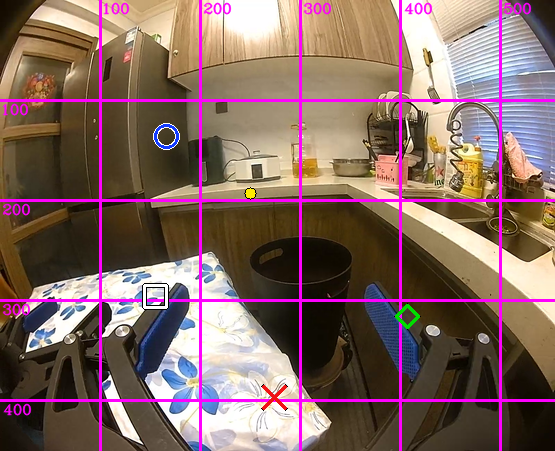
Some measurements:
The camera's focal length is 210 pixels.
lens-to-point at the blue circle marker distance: 1095 millimetres.
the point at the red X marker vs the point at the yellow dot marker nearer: The point at the red X marker.
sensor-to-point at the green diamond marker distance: 77 millimetres.
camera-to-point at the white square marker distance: 432 millimetres.
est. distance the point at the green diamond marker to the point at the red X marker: 239 millimetres.
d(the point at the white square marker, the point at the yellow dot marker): 632 millimetres.
